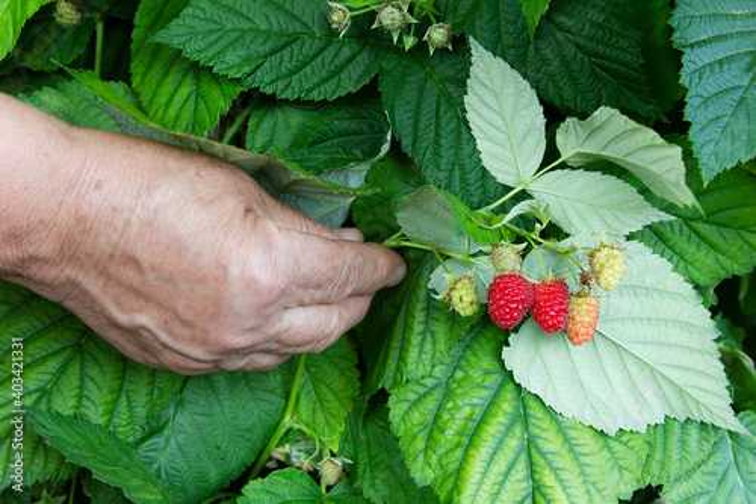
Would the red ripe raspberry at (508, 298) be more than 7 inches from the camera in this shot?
yes
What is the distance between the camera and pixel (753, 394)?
16 inches
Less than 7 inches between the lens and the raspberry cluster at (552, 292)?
no
